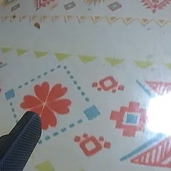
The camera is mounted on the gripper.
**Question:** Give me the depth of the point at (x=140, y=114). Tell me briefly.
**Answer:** Looks like 6.7 inches.

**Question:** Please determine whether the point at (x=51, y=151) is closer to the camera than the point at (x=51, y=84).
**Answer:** yes

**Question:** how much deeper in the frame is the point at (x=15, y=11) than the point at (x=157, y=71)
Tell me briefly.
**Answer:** 5.4 inches, approximately.

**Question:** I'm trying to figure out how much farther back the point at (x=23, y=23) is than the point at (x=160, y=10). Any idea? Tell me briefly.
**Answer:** by 2.0 inches

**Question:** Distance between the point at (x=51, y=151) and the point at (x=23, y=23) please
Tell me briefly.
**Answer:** Close to 8.2 inches.

